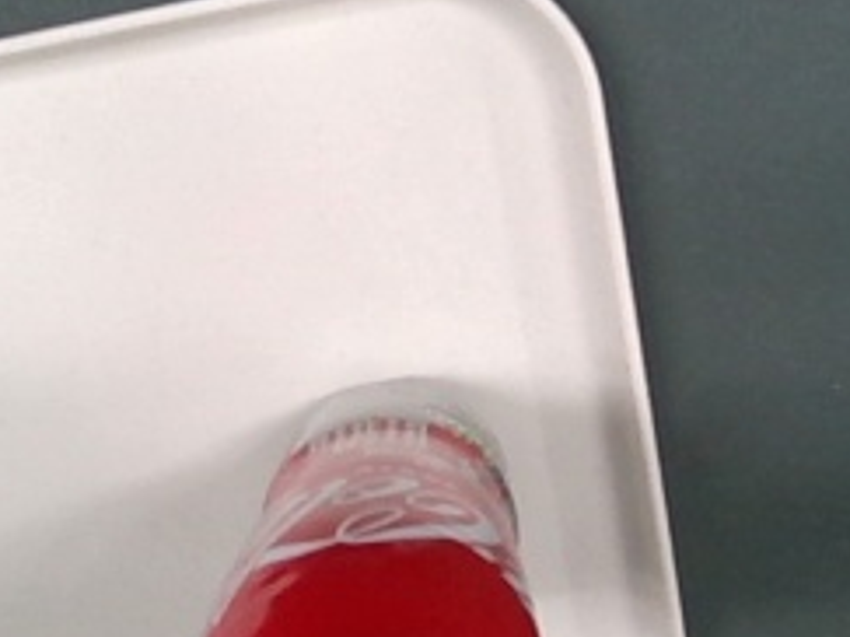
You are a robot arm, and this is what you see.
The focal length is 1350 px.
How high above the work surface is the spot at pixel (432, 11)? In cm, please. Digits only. 0
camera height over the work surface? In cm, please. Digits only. 29
